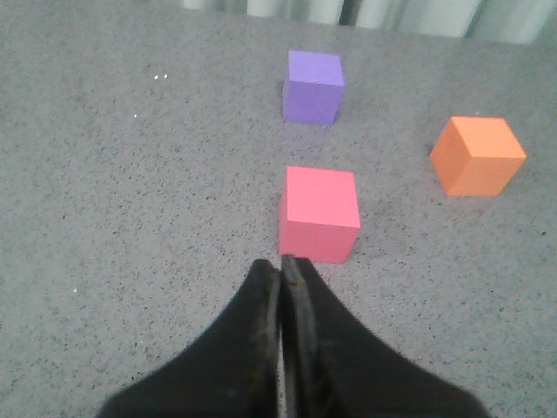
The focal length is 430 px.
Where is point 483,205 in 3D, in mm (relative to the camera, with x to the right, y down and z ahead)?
(219, 17, 461)

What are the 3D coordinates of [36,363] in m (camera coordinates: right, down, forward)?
(-0.172, 0.124, 0.306)

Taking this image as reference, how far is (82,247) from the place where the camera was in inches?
14.51

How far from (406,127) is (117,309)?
38.3 centimetres

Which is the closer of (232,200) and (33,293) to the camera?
(33,293)

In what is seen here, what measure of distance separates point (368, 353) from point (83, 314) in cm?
31.6

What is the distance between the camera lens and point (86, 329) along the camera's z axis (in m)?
0.325

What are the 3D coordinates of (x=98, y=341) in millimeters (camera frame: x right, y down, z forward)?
(-134, 113, 320)

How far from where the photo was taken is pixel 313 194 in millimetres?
360

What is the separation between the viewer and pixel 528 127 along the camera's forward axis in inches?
21.63

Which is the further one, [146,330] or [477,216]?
[477,216]

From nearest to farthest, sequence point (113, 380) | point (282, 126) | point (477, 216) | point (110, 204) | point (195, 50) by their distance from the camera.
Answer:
point (113, 380) < point (110, 204) < point (477, 216) < point (282, 126) < point (195, 50)

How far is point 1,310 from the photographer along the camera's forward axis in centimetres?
32.7

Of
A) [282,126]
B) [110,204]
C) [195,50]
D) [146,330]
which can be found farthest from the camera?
[195,50]

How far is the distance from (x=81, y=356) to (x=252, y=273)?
0.264m

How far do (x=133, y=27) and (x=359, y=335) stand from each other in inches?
24.22

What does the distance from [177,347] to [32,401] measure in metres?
0.100

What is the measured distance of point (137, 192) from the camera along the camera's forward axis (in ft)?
1.355

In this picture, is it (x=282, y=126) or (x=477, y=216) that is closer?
(x=477, y=216)

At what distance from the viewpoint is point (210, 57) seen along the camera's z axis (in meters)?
0.572

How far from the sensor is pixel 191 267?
14.51 inches

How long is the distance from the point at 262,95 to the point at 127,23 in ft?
0.764

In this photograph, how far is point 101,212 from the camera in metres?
0.394
